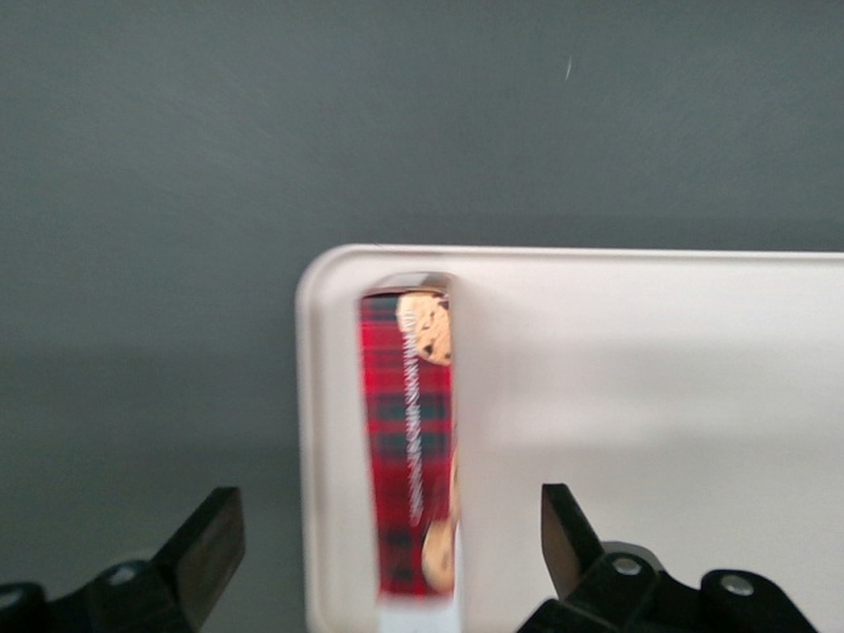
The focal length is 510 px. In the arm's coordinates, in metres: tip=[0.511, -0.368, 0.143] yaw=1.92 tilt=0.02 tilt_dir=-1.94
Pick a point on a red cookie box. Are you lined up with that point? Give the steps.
Red cookie box: pixel (408, 450)
Where the gripper would land: (396, 440)
Gap right in the picture ≈ 0.004 m
Gap up in the picture ≈ -0.004 m
Picture right, in the arm's axes = (cos(yaw), sin(yaw)) = (cos(1.92), sin(1.92)) = (-0.342, 0.940)
Picture up, in the arm's axes = (-sin(yaw), cos(yaw)) = (-0.940, -0.342)
Move = gap right × picture right + gap up × picture up = 0.004 × (-0.342, 0.940) + (-0.004) × (-0.940, -0.342) = (0.002, 0.005) m
Target = tip + move = (0.511, -0.368) + (0.002, 0.005) = (0.513, -0.363) m
Distance to move = √(0.002² + 0.005²) = 0.005 m
Lined up (within 0.02 m)? 0.005 < 0.02, so yes
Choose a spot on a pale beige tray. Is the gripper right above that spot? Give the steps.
Pale beige tray: pixel (633, 394)
Where the gripper would land: (396, 440)
Gap right in the picture ≈ 0.127 m
Gap up in the picture ≈ -0.008 m (measured in the arm's xy plane; from this camera angle, the point appears above the landing spot)
Picture right, in the arm's axes = (cos(yaw), sin(yaw)) = (cos(1.92), sin(1.92)) = (-0.342, 0.940)
Picture up, in the arm's axes = (-sin(yaw), cos(yaw)) = (-0.940, -0.342)
Move = gap right × picture right + gap up × picture up = 0.127 × (-0.342, 0.940) + (-0.008) × (-0.940, -0.342) = (-0.036, 0.122) m
Target = tip + move = (0.511, -0.368) + (-0.036, 0.122) = (0.475, -0.246) m
Distance to move = √((-0.036)² + 0.122²) = 0.127 m
Lined up (within 0.02 m)? 0.127 ≥ 0.02, so no
